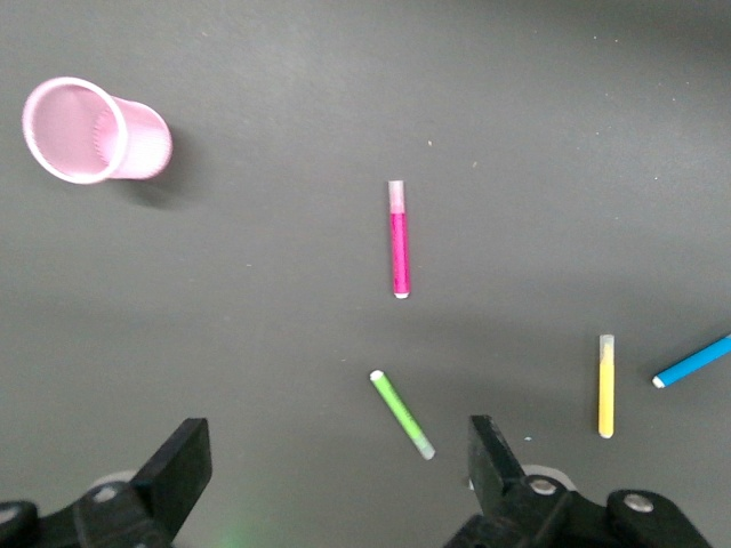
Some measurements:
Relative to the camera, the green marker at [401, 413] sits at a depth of 53.8 centimetres.
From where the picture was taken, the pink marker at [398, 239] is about 49.6 centimetres away.
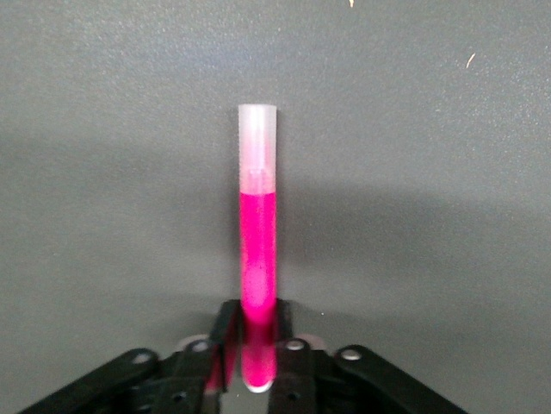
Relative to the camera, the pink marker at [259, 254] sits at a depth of 14.1 centimetres.
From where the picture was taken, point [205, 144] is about 14.5 centimetres away.
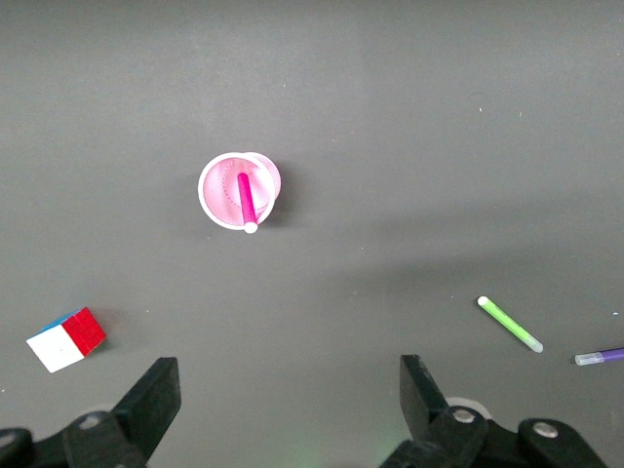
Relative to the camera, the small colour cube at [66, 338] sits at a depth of 53.5 centimetres.
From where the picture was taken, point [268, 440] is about 64.7 centimetres away.
